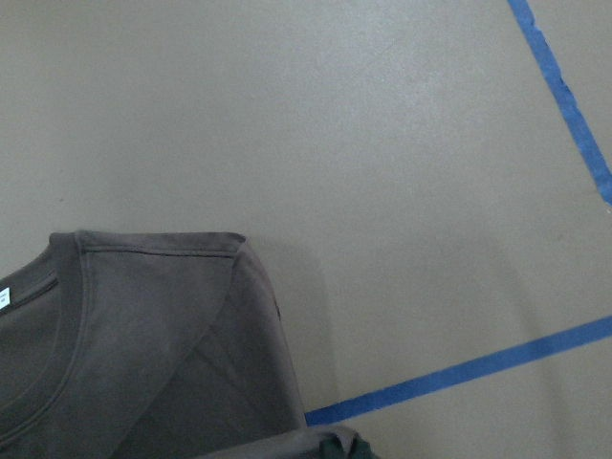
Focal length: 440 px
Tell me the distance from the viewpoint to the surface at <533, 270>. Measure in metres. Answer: 0.245 metres
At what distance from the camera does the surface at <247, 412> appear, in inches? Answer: 10.1 inches
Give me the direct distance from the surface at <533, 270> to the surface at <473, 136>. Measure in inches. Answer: 3.3 inches
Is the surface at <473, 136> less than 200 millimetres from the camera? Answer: no
